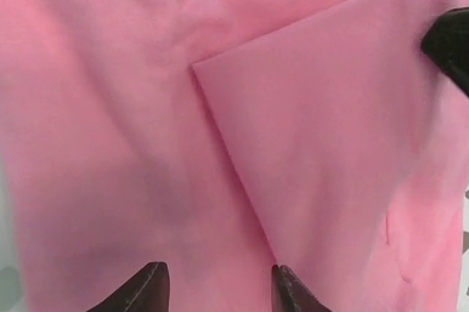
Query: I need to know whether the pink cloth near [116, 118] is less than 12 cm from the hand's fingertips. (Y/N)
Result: Y.
